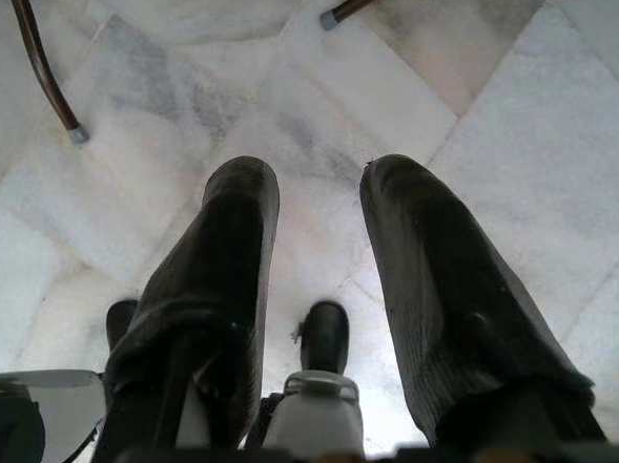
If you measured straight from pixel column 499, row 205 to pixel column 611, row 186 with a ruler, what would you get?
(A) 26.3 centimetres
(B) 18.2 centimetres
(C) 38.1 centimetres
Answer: B
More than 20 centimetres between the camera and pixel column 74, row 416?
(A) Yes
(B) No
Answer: A
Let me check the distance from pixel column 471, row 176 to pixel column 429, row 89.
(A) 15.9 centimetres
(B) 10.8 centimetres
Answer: A
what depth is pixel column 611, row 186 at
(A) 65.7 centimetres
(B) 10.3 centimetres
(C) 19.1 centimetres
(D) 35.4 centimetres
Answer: A
